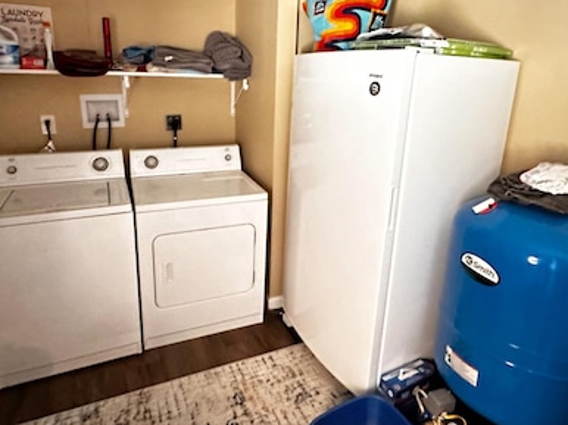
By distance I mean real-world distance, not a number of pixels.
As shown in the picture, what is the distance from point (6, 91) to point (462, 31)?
7.83 ft

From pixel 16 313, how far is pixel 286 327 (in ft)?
4.53

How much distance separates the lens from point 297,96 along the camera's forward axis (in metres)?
1.80

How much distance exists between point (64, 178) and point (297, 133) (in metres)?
1.34

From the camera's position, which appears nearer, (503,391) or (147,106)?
(503,391)

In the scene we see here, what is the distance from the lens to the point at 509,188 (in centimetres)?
125

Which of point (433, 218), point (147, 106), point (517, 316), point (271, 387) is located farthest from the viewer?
point (147, 106)

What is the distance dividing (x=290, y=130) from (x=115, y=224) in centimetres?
99

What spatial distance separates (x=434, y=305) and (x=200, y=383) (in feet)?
3.81

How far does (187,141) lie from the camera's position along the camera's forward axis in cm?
246

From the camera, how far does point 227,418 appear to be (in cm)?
176

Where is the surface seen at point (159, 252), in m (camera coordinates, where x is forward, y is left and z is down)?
(1.91, 0.63, 0.19)

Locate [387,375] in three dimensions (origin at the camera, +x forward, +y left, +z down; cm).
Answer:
(168, -43, 67)

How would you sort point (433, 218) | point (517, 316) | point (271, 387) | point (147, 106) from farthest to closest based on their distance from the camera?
point (147, 106) > point (271, 387) > point (433, 218) > point (517, 316)

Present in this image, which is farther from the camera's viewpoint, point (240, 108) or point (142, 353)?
point (240, 108)

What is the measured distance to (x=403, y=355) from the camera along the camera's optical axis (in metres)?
1.70

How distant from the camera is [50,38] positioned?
1913mm

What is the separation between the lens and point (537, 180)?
1223 mm

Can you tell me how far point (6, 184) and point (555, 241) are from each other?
2408 mm

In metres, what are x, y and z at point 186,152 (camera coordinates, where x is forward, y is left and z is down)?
(2.32, 0.62, -0.39)

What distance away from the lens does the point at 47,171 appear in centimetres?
204

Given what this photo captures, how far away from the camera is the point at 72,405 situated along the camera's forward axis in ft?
5.86

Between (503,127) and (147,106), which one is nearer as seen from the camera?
(503,127)
